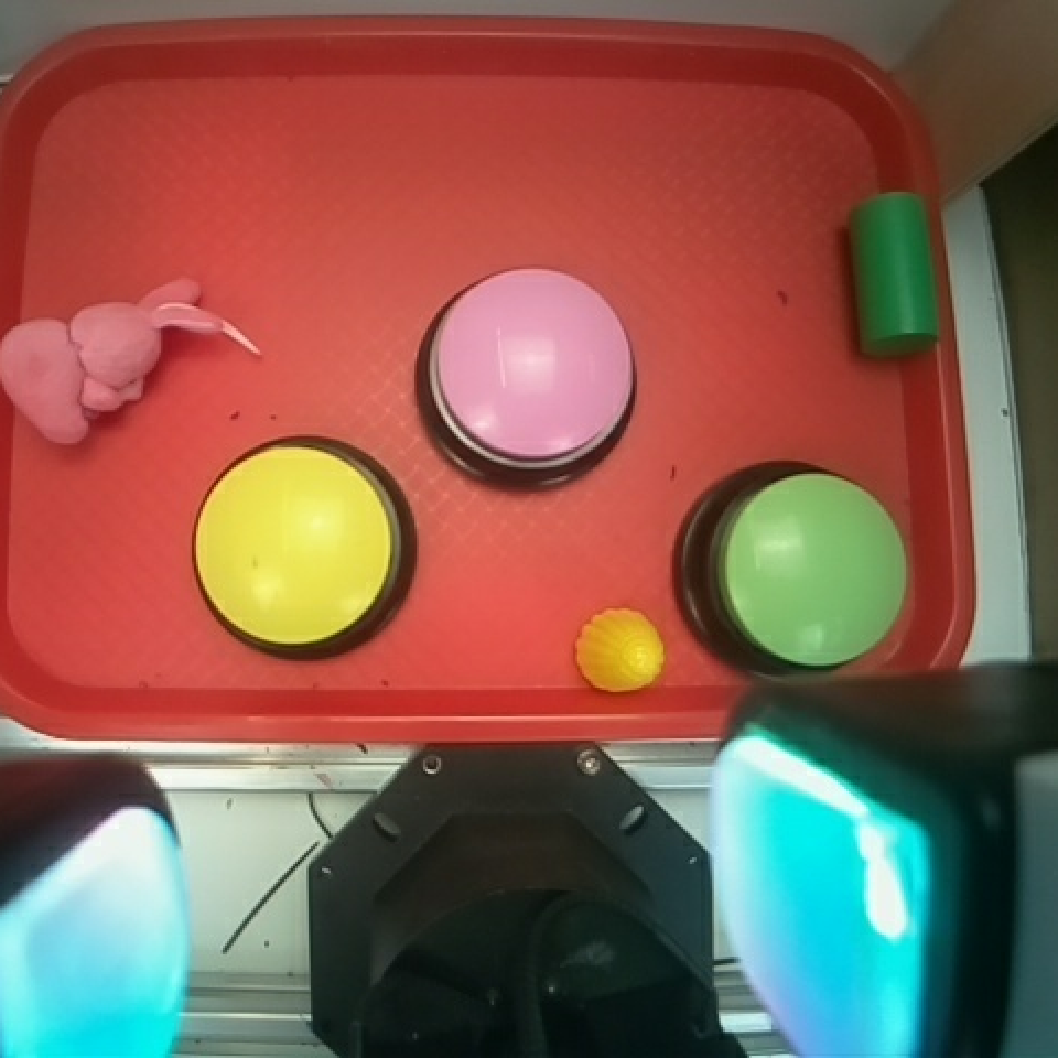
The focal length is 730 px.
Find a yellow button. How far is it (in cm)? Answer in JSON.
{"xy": [300, 545], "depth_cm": 25.9}
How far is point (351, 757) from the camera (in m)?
0.289
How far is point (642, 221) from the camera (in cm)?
30.4
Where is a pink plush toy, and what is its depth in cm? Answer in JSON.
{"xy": [91, 364], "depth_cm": 26.6}
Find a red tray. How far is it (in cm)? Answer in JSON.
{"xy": [333, 133], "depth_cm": 30.4}
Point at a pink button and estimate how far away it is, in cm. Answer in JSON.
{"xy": [527, 371], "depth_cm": 27.2}
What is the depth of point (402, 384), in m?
0.297
